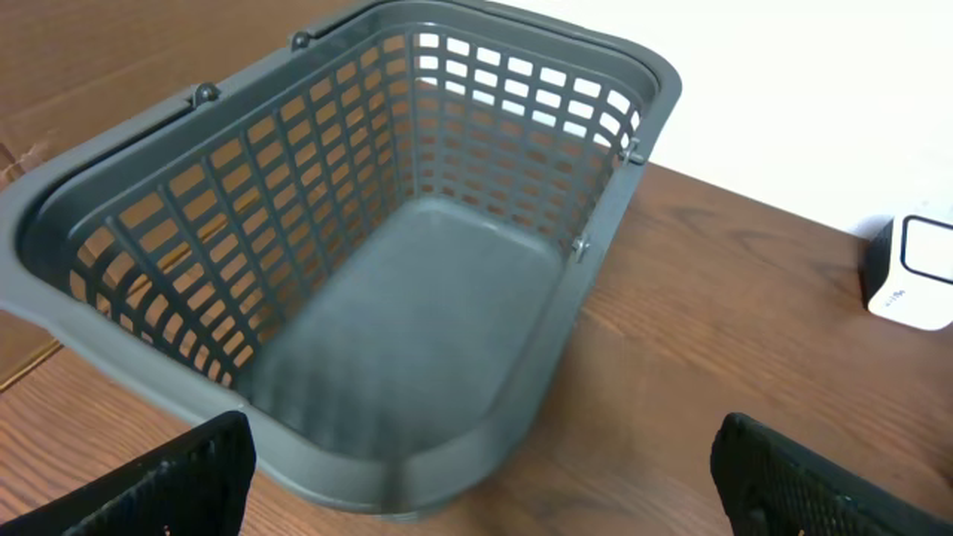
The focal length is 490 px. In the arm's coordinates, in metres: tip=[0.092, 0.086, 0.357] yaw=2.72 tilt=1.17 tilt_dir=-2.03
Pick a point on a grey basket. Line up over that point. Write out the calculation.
Grey basket: at (308, 250)
Going straight down, the gripper lands: below the picture
Error right in the picture ≈ -0.154 m
Error up in the picture ≈ 0.304 m
Picture right, in the arm's axes = (cos(yaw), sin(yaw)) = (cos(2.72), sin(2.72)) = (-0.912, 0.409)
Picture up, in the arm's axes = (-sin(yaw), cos(yaw)) = (-0.409, -0.912)
Move = error right × picture right + error up × picture up = -0.154 × (-0.912, 0.409) + 0.304 × (-0.409, -0.912) = (0.016, -0.340) m
Goal = tip + move = (0.092, 0.086) + (0.016, -0.340) = (0.108, -0.254) m
Length of the move = √(0.016² + (-0.340)²) = 0.340 m
Lined up to begin with (within 0.02 m)? 0.340 ≥ 0.02, so no
